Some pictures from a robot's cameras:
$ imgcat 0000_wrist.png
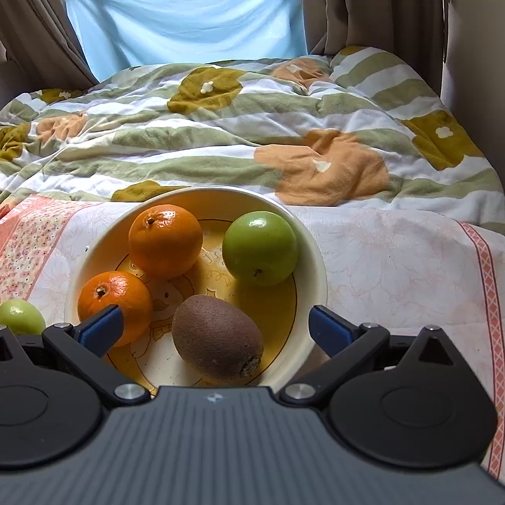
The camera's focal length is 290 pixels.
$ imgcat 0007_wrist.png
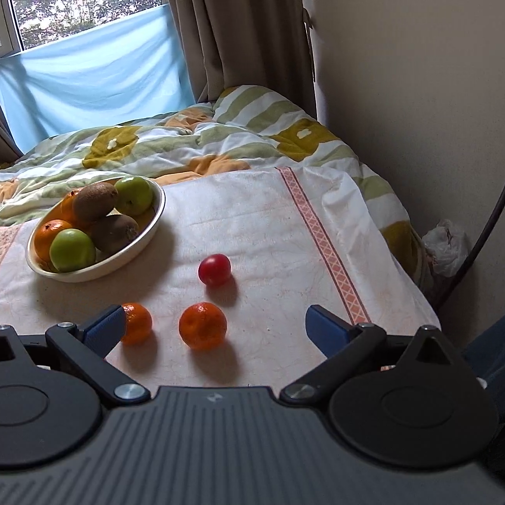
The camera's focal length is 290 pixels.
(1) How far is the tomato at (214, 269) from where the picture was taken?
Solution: 0.27m.
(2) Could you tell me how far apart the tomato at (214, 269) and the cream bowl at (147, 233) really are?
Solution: 0.09m.
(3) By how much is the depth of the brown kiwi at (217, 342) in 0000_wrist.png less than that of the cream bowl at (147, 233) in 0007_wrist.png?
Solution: 0.14m.
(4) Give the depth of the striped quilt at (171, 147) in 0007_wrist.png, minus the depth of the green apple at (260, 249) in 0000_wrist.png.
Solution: 0.71m.
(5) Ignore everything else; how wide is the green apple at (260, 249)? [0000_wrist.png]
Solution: 0.06m.
